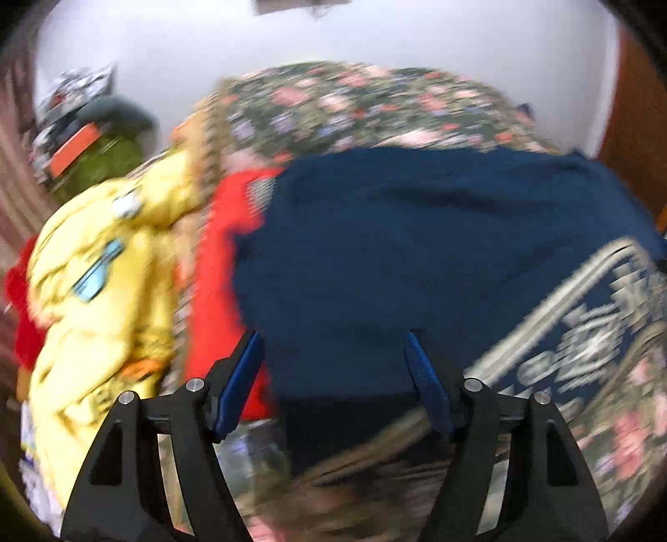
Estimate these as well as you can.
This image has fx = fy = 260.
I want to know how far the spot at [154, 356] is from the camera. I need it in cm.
about 16.8 centimetres
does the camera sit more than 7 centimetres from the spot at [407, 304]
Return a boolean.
true
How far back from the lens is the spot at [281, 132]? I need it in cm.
about 29.6 centimetres
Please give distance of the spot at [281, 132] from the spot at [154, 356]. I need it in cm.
about 29.5 centimetres
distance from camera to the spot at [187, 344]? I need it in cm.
about 19.9 centimetres
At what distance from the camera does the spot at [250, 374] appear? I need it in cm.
about 8.7 centimetres
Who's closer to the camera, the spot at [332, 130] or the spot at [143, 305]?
the spot at [143, 305]
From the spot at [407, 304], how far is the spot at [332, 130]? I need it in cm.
about 28.9 centimetres
